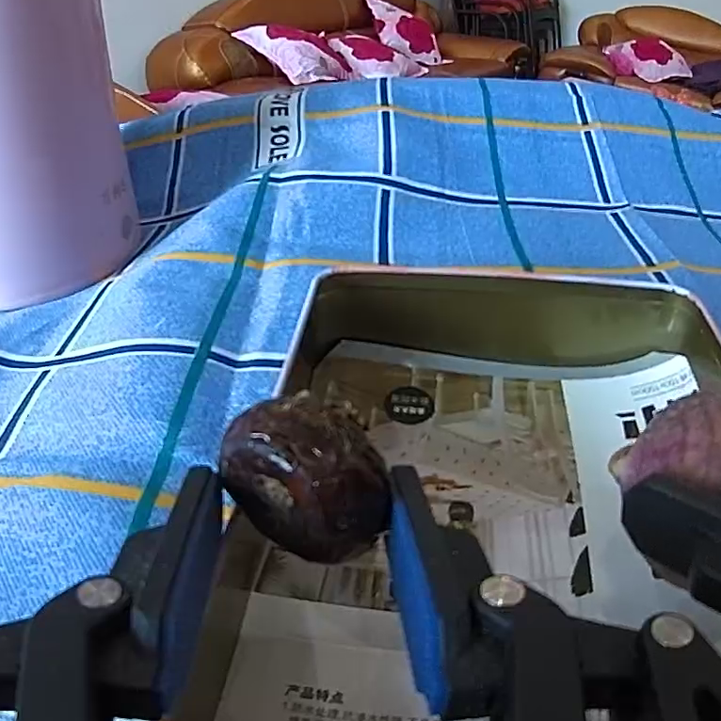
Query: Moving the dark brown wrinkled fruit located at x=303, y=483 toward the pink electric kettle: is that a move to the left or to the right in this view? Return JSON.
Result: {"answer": "left"}
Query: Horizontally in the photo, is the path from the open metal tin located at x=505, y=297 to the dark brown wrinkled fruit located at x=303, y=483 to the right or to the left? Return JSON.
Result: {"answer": "left"}
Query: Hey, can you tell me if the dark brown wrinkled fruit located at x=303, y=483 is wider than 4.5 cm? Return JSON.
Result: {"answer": false}
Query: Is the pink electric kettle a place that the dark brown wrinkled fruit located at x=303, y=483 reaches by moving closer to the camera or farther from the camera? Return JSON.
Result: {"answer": "farther"}
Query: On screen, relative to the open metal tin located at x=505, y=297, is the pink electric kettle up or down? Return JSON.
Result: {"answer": "up"}
